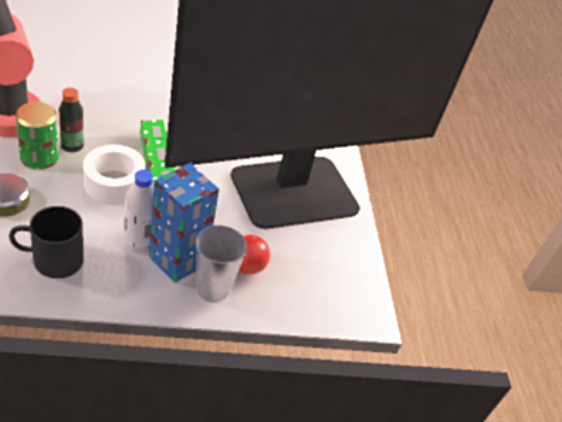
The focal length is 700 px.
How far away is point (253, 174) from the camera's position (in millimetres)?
1369

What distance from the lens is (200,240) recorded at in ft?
3.613

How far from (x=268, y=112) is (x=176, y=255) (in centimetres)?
28.9

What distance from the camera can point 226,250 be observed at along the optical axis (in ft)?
3.733

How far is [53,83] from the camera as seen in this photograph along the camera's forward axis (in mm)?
1479

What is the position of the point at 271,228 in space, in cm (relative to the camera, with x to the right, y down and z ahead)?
(-1.8, 3.1, 128.2)

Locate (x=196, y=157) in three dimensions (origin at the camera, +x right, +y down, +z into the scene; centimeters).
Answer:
(-14.6, -9.3, 120.0)

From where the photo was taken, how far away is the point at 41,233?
113.0 cm

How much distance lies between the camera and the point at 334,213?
133.0cm

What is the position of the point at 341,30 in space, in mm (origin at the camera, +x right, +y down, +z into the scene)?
(92, -281, 1123)

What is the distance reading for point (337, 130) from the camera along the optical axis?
1.280 m

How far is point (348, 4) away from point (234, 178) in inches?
15.94

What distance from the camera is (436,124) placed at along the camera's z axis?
136.7 cm

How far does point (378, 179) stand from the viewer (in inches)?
102.31
